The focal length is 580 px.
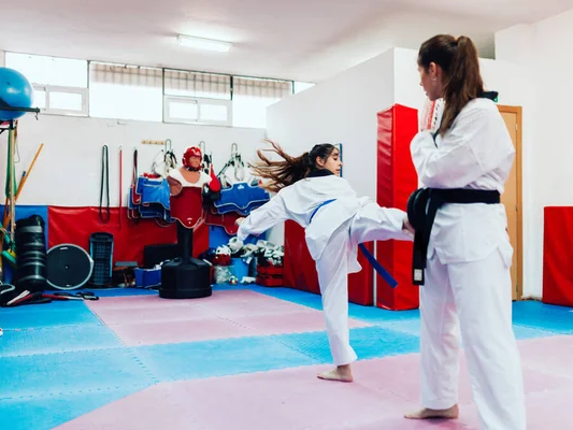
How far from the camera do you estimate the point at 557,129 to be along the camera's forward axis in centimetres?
674

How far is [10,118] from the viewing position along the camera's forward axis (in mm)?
6141

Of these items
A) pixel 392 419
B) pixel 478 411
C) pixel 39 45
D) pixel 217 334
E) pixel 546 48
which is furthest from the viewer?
pixel 39 45

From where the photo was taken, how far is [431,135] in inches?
92.3

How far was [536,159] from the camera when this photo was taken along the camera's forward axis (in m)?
7.02

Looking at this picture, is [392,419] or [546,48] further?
[546,48]

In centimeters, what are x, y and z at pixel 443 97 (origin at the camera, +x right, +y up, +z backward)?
(63, 47, -232)

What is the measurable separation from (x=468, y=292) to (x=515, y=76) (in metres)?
5.61

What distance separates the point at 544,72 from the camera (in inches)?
272

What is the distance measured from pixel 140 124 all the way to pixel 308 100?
2.77 m

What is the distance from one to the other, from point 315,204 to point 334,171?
29cm

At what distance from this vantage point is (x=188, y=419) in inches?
110

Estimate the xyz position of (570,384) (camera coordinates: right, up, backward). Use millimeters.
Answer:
(1634, -975, -3327)

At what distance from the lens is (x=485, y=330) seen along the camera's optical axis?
83.8 inches

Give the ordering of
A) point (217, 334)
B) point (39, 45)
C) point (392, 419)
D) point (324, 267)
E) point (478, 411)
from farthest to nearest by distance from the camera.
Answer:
point (39, 45) > point (217, 334) > point (324, 267) > point (392, 419) > point (478, 411)

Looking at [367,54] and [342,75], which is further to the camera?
[367,54]

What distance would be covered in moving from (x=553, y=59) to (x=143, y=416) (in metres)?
6.18

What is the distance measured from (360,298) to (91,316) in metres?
2.95

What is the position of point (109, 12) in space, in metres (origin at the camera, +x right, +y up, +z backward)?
(-2.16, 2.46, -7.15)

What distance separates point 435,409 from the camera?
263 cm

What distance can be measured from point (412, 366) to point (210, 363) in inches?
52.7

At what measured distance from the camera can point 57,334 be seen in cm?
499

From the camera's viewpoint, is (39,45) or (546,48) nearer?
(546,48)
